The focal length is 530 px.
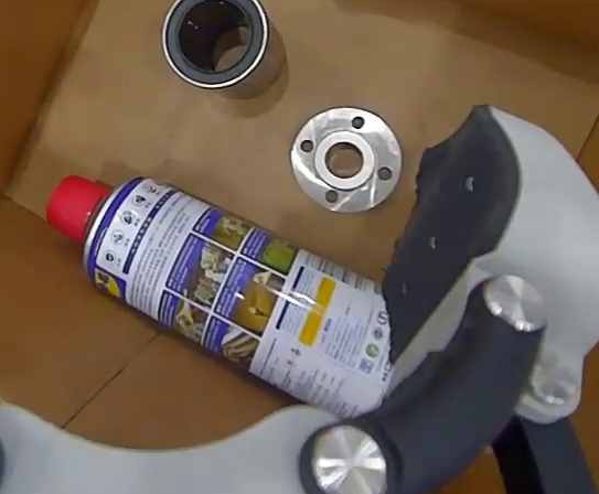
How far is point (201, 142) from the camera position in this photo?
30.5 cm

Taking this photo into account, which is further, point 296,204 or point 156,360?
point 296,204

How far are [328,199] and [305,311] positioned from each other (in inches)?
2.85

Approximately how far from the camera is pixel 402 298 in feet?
0.351

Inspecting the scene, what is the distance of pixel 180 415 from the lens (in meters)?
0.232

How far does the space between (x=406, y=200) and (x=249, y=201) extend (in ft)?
0.279

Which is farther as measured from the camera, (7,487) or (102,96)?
(102,96)

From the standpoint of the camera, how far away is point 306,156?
294 mm

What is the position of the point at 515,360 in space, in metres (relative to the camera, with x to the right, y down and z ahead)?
(0.027, 0.014, 0.079)

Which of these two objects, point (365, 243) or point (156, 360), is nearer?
point (156, 360)

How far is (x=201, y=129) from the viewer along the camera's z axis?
303 mm

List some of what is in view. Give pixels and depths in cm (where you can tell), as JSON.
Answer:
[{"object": "round silver flange", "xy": [348, 160], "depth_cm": 29.6}, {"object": "dark metal ring-shaped cylinder", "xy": [213, 50]}, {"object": "spray can", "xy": [225, 288], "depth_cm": 25.2}]

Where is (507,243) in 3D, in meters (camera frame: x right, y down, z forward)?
(0.030, -0.001, 0.086)

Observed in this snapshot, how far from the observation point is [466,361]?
0.079m

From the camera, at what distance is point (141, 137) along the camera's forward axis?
308 millimetres

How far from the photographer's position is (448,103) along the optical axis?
28.6cm

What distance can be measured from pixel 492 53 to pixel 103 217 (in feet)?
0.718

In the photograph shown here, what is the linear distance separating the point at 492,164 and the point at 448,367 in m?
0.036
